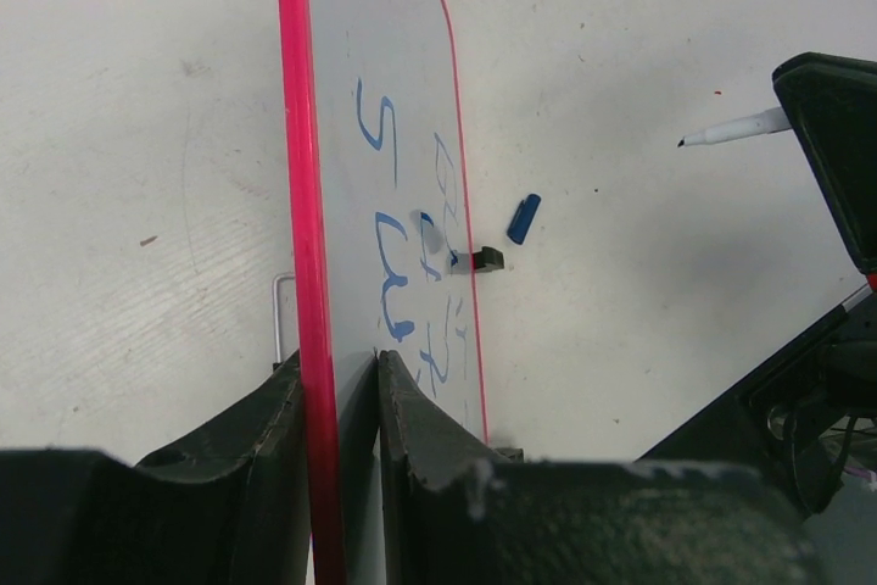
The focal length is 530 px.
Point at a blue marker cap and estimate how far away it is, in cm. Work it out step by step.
Pixel: (529, 206)
Endpoints: (512, 241), (534, 194)
Size in pixels = √((534 - 512)² + (241 - 194)²) = 52 px
Real size ≈ 4.3 cm
Depth = focal length · real size / size in pixels = 530 · 4.3 / 52 = 43.8 cm
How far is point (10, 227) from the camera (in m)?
0.352
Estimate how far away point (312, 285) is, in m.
0.112
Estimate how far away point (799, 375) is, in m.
0.463
